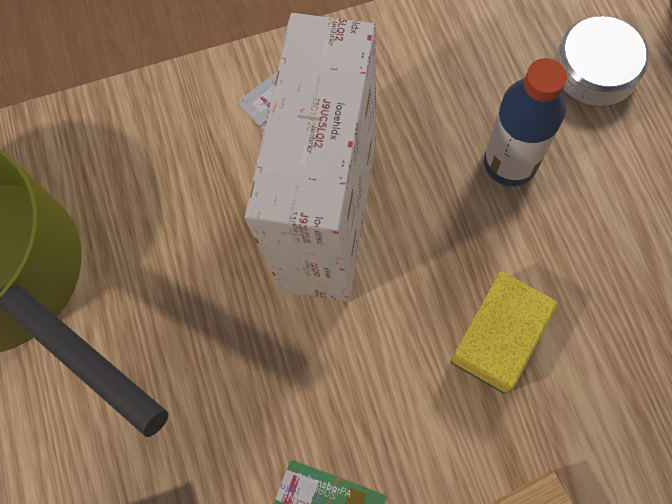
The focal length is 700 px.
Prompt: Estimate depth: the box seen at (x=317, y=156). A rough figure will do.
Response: Estimated at 47 cm.

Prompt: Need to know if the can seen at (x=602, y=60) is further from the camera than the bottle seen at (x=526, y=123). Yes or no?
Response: Yes.

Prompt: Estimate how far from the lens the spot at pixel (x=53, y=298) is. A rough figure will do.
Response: 62 cm, roughly.

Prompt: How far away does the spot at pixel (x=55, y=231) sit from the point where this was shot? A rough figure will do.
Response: The spot at pixel (x=55, y=231) sits about 60 cm away.

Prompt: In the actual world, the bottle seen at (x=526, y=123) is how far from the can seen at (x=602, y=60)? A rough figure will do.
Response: Estimated: 16 cm.

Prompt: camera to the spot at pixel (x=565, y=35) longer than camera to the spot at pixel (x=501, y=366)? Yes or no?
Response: Yes.

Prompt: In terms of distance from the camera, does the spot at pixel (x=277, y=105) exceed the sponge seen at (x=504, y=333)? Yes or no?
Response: No.

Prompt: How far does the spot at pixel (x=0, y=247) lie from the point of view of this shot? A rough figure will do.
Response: Maybe 66 cm.

